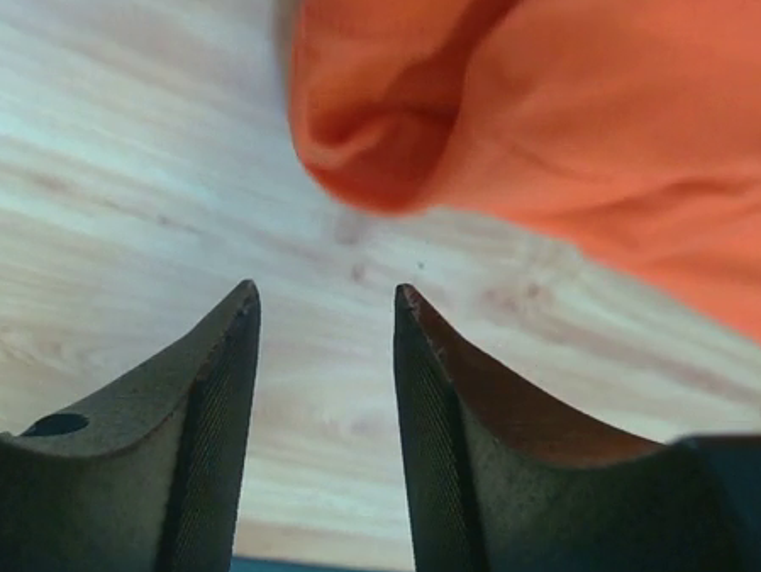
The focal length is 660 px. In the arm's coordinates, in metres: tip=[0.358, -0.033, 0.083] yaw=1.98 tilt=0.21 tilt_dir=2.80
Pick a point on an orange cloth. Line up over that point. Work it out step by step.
Orange cloth: pixel (577, 29)
Where the gripper would land: (298, 154)
Offset right in the picture ≈ 0.076 m
Offset up in the picture ≈ 0.035 m
Picture right, in the arm's axes = (cos(yaw), sin(yaw)) = (cos(1.98), sin(1.98)) = (-0.398, 0.917)
Picture up, in the arm's axes = (-sin(yaw), cos(yaw)) = (-0.917, -0.398)
Move = offset right * picture right + offset up * picture up = 0.076 * (-0.398, 0.917) + 0.035 * (-0.917, -0.398) = (-0.062, 0.056) m
Target = tip + move = (0.358, -0.033) + (-0.062, 0.056) = (0.296, 0.023) m
Length of the move = sqrt((-0.062)^2 + 0.056^2) = 0.084 m
Already lined up (within 0.02 m)? 0.084 >= 0.02, so no
